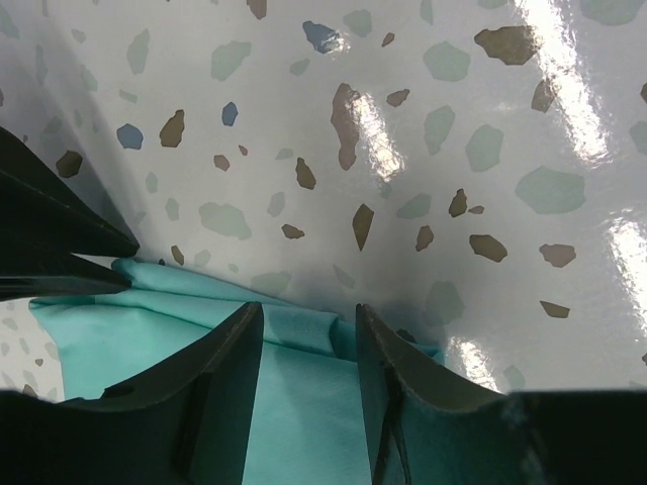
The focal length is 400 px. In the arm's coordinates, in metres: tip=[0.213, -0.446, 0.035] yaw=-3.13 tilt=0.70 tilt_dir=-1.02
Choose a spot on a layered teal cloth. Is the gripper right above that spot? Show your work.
Layered teal cloth: at (306, 434)
Where the gripper would land: (331, 290)
Offset right in the picture ≈ -0.003 m
Offset up in the picture ≈ -0.060 m
Picture right, in the arm's axes = (cos(yaw), sin(yaw)) = (cos(-3.13), sin(-3.13)) = (-1.000, -0.012)
Picture up, in the arm's axes = (-sin(yaw), cos(yaw)) = (0.012, -1.000)
Move = offset right · picture right + offset up · picture up = -0.003 · (-1.000, -0.012) + (-0.060) · (0.012, -1.000) = (0.002, 0.060) m
New position = tip + move = (0.213, -0.446) + (0.002, 0.060) = (0.215, -0.386) m
Distance to move = √(0.002² + 0.060²) = 0.060 m
Lined up (within 0.02 m)? 0.060 ≥ 0.02, so no
